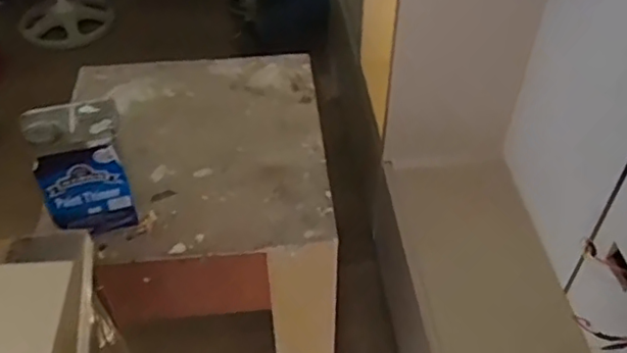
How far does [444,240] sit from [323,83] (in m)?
1.031

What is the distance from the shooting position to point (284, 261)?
1.214 metres

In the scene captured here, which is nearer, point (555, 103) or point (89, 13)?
point (555, 103)

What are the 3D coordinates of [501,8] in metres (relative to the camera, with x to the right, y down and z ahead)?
(0.368, -0.328, 1.224)

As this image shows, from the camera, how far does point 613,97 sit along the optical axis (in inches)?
39.18

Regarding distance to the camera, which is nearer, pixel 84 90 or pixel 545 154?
pixel 545 154

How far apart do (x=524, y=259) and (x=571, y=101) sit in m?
0.641

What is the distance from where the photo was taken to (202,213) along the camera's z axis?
125.0 centimetres

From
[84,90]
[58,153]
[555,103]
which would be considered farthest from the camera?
[84,90]

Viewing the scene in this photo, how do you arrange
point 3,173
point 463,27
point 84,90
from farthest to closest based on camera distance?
point 3,173 > point 84,90 > point 463,27

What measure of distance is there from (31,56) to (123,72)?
1241 mm

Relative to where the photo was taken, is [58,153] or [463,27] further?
[463,27]

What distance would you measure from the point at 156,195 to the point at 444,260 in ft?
2.799

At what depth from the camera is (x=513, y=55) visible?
128.3cm

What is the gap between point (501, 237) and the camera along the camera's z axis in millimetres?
1644

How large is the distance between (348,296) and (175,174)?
0.679 metres

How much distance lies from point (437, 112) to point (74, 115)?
89.3 cm

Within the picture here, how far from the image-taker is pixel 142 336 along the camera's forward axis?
1.581 metres

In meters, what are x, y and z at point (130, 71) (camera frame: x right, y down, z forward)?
(-0.466, -0.266, 1.595)

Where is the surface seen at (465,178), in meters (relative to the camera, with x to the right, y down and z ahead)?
(0.398, 0.004, 1.646)

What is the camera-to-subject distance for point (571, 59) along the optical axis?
3.441ft

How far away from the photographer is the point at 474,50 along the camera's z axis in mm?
1371

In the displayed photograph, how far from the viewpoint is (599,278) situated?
44.07 inches
